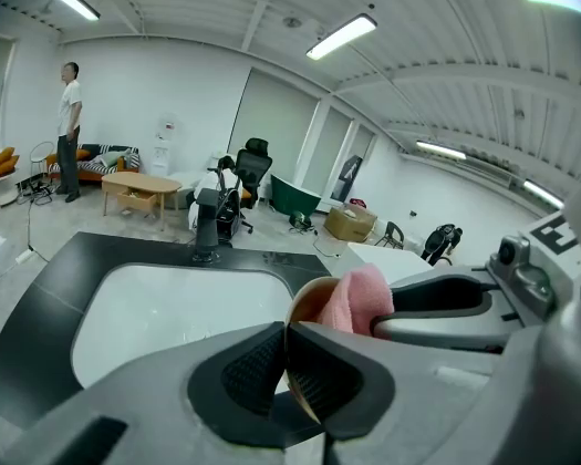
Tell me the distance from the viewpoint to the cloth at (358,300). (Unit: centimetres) I'd say 11.4 centimetres.
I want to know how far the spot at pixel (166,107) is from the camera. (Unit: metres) It's roughly 1.996 metres from the lens.
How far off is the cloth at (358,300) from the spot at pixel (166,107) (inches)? My estimate is 138.4 inches.
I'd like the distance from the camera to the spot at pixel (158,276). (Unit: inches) The camera is 12.5 inches from the spot at pixel (158,276).
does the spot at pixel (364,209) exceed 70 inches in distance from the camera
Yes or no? Yes.
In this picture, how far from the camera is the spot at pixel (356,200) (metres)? 3.907 metres, roughly.
